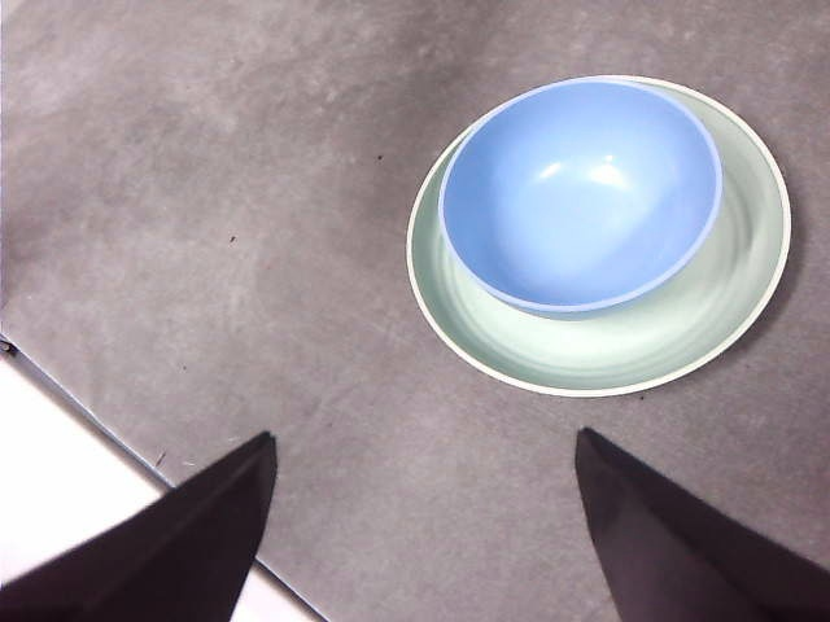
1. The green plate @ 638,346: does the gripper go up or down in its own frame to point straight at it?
down
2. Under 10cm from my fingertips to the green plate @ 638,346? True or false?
false
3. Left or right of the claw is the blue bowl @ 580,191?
right
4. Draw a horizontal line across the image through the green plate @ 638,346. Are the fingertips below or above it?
below
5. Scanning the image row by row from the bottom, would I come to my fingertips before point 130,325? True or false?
true
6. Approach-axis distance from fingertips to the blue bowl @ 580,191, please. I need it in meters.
0.258m
